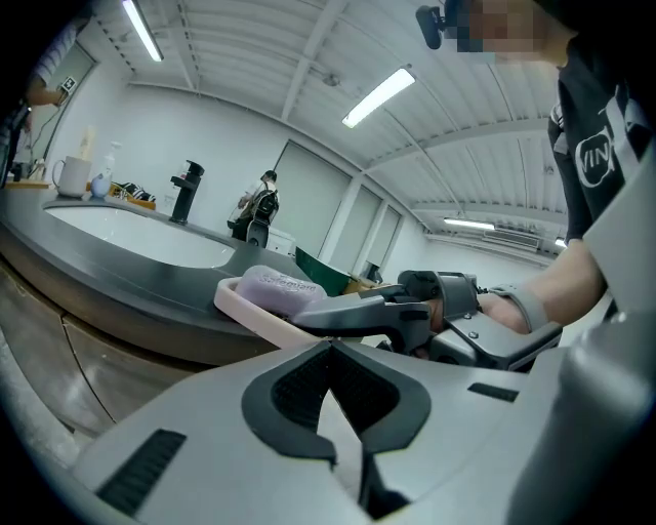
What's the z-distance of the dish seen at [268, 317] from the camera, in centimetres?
10.6
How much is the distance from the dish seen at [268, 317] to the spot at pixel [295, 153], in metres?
3.393
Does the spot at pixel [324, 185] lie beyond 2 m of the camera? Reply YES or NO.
YES.
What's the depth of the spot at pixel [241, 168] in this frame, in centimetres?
223.4
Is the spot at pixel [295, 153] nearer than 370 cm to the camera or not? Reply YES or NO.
YES.
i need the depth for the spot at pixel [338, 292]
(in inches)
121.3
